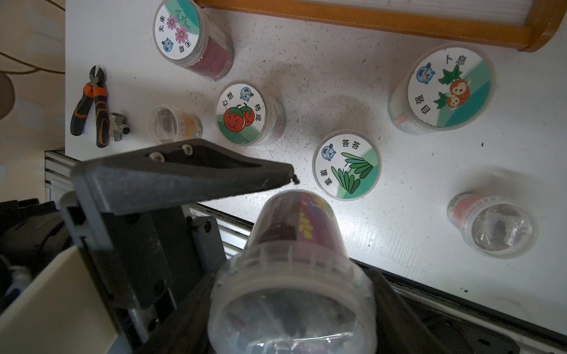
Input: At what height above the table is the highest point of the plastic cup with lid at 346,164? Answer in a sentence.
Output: It reaches 8.6 centimeters.
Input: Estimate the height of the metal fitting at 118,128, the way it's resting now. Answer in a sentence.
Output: I'd say 2.1 centimeters.
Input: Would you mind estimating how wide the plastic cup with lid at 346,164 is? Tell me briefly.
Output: Close to 8.1 centimeters.
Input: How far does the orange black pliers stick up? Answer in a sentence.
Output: I'd say 1.7 centimeters.
